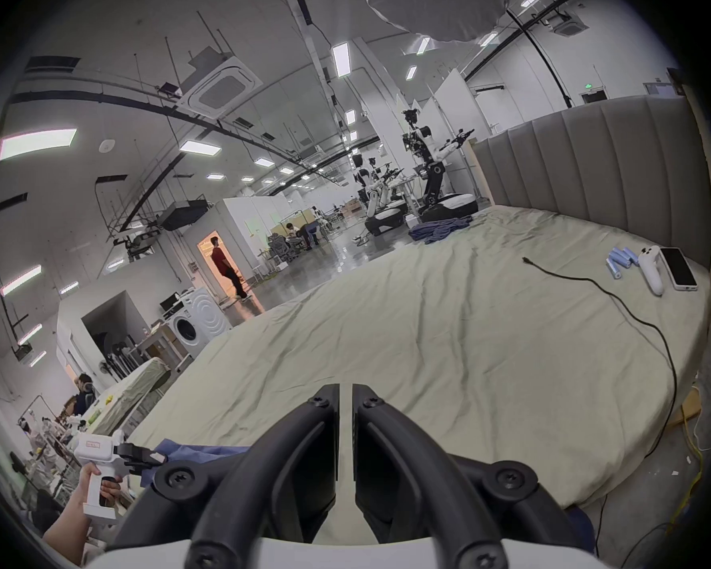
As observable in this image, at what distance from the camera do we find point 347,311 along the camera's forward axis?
0.764 metres

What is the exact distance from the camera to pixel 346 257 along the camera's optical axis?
4.060 meters

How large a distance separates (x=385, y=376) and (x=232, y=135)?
6.157 meters

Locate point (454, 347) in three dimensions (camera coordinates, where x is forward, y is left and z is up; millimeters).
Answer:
(389, -186, -116)

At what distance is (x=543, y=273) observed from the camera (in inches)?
16.63

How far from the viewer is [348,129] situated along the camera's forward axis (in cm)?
668.7

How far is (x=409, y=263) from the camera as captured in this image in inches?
35.58

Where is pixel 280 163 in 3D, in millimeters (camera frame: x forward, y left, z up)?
(7091, 2596, 4335)

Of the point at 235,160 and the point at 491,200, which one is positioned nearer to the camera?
the point at 491,200

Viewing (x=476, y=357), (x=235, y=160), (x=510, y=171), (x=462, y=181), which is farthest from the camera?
(x=235, y=160)

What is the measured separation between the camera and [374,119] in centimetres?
528.4

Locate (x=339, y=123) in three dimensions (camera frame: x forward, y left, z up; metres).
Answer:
(6.592, 0.479, 5.541)

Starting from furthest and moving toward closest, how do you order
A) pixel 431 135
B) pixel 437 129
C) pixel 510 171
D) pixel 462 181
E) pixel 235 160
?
pixel 235 160, pixel 462 181, pixel 437 129, pixel 431 135, pixel 510 171

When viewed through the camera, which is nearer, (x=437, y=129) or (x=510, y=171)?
(x=510, y=171)

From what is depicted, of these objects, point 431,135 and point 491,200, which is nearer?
point 491,200

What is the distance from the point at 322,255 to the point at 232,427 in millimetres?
5032

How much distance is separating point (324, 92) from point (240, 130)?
9.348 feet

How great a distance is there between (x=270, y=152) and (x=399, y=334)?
27.986ft

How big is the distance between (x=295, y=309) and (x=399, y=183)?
3.619 meters

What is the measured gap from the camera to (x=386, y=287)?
0.794m

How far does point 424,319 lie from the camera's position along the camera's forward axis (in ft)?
1.695

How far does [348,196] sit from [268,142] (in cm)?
354.2

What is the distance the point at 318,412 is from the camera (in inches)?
3.14
